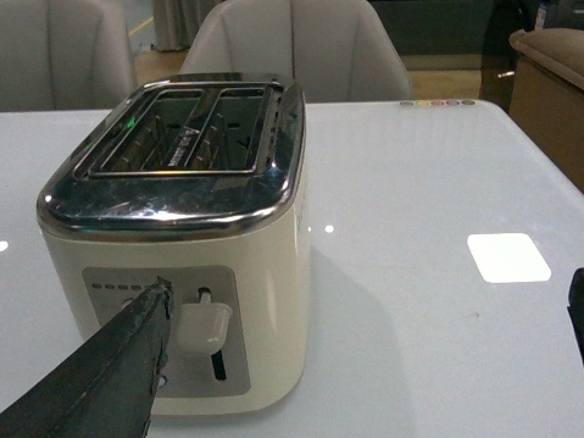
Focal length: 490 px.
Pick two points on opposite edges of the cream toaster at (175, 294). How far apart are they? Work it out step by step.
Physical size ≈ 27.2 cm
Edges: (168, 79), (179, 415)
Apparent size = sqrt((179 - 168)^2 + (415 - 79)^2) = 336 px
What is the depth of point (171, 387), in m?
0.314
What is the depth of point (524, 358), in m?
0.403
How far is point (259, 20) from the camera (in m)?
1.032
